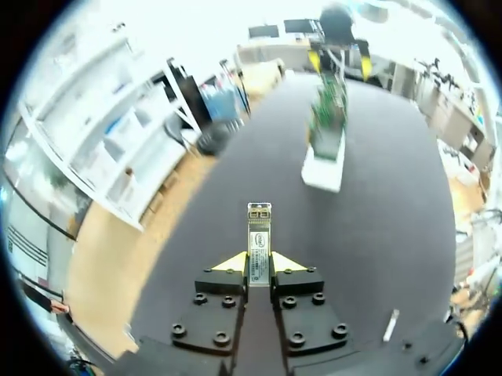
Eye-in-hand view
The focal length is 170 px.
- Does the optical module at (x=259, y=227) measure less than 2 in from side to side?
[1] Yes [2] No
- 1
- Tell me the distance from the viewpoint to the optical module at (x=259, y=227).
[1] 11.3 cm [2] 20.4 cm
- 1
